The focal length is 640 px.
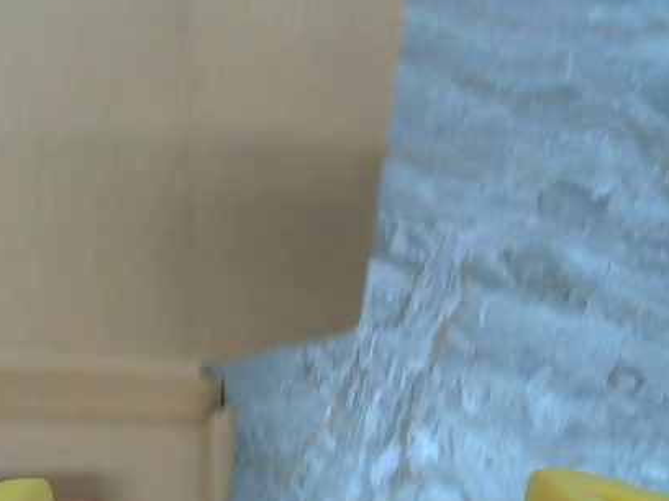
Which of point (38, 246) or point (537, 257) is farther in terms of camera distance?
point (537, 257)

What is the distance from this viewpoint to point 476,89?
304 mm

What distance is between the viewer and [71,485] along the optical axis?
0.23m

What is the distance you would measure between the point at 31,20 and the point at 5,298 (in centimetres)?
8.2

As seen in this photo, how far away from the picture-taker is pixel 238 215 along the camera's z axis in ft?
0.55

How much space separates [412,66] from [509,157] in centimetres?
6.2

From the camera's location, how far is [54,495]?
22.5cm

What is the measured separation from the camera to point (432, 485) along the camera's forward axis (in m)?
0.24

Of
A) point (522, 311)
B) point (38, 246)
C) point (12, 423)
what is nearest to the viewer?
point (38, 246)

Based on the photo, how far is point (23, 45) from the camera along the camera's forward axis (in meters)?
0.14

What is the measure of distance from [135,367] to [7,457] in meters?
0.08

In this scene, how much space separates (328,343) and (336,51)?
138 millimetres

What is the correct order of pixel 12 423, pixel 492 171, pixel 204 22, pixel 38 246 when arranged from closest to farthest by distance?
pixel 204 22
pixel 38 246
pixel 12 423
pixel 492 171

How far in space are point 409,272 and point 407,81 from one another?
3.70 inches

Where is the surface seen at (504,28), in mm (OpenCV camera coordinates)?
(82, -108, 319)

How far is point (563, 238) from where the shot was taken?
0.926 feet

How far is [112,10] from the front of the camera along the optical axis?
141 millimetres

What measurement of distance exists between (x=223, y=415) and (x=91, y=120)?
13.0 centimetres

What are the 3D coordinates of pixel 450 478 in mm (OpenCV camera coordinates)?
(43, 86, 243)

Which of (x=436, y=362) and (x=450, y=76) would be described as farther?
(x=450, y=76)

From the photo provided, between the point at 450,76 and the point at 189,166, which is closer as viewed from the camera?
the point at 189,166

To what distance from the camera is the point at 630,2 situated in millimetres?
332

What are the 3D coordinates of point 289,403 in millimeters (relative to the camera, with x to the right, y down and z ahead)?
(-18, 59, 246)
